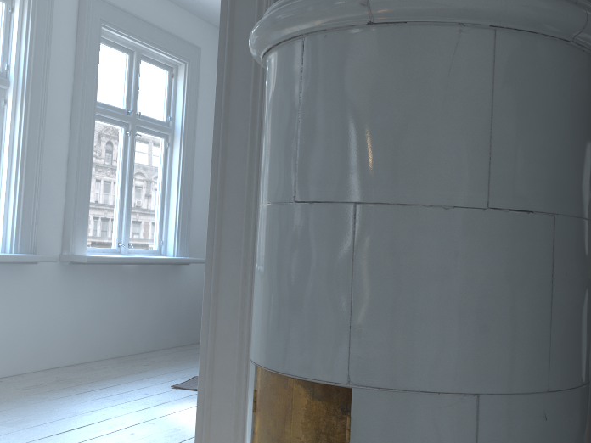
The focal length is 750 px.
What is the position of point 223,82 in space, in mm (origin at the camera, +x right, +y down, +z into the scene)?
(-199, -387, 2108)

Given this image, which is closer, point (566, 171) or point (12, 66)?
point (566, 171)

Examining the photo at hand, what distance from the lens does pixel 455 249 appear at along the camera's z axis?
1.26m

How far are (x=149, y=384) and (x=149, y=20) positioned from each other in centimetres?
285

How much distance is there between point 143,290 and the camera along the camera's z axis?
5.94m

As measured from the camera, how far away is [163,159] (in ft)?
20.4

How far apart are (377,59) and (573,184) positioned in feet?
1.39

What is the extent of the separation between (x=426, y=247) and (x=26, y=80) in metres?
4.01

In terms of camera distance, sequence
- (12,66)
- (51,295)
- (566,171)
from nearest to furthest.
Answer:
(566,171) → (12,66) → (51,295)

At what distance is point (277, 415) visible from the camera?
4.62 feet

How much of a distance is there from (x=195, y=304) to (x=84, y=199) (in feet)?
5.76

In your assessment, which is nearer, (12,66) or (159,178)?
(12,66)

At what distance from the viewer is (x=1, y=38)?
4.67 m

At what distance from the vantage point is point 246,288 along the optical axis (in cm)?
204

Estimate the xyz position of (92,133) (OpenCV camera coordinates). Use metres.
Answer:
(-1.39, -0.60, 5.25)

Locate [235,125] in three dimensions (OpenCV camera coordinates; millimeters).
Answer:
(-164, -266, 2086)

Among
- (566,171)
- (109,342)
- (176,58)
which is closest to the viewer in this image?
(566,171)

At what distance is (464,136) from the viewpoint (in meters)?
1.27

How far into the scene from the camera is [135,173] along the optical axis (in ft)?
19.4

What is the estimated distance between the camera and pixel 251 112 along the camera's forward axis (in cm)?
206

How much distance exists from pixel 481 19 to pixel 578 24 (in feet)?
0.61

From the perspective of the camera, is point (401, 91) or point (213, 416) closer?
point (401, 91)

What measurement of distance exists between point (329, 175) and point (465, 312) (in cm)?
34
